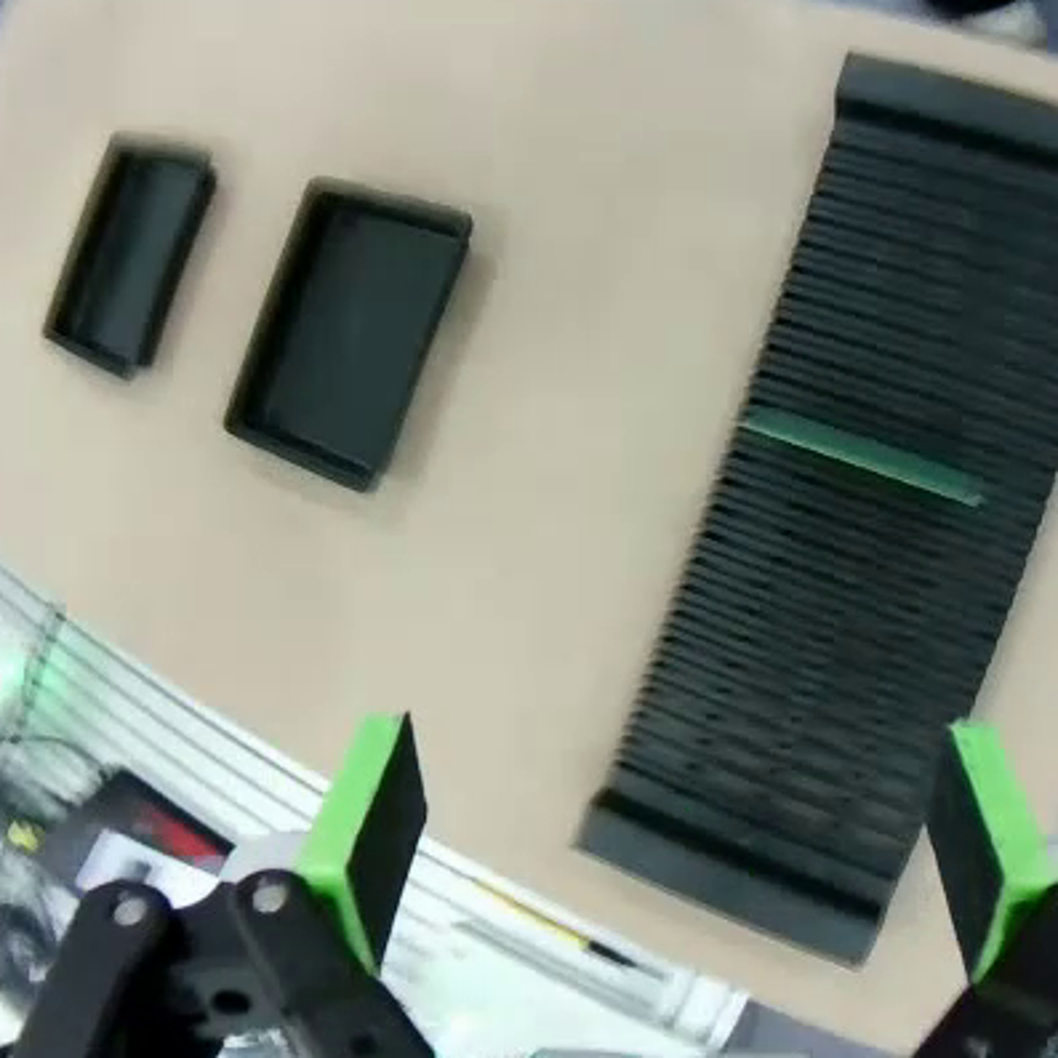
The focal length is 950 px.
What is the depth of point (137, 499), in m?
0.676
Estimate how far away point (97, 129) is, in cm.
72.5
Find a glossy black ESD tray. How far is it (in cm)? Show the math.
Pixel: (371, 265)
Endpoints: (297, 465), (394, 197)
Size in pixels = sqrt((394 - 297)**2 + (465 - 197)**2) = 285 px
Real size ~ 18.9 cm
Depth = focal length * real size / size in pixels = 950 * 18.9 / 285 = 63.0 cm
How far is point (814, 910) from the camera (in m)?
0.475
